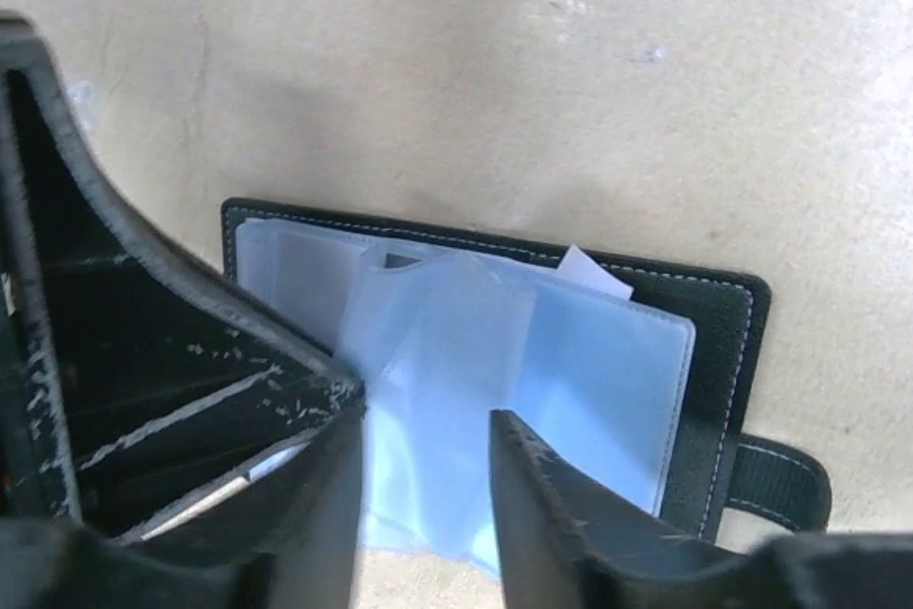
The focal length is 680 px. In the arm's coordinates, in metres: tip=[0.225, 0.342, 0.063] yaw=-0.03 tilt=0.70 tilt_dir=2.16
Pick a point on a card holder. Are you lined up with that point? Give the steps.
Card holder: at (733, 470)
Where the gripper would land if lowered vertically: (493, 374)
Error right in the picture ≈ 0.061 m
Error up in the picture ≈ -0.020 m
Picture right, in the arm's axes = (cos(yaw), sin(yaw)) = (cos(-0.03), sin(-0.03)) = (1.000, -0.030)
Picture up, in the arm's axes = (-sin(yaw), cos(yaw)) = (0.030, 1.000)
Move = error right × picture right + error up × picture up = 0.061 × (1.000, -0.030) + (-0.020) × (0.030, 1.000) = (0.060, -0.022) m
Goal = tip + move = (0.225, 0.342) + (0.060, -0.022) = (0.285, 0.320) m
Distance to move = √(0.060² + (-0.022)²) = 0.064 m
Lined up (within 0.02 m)? 0.064 ≥ 0.02, so no
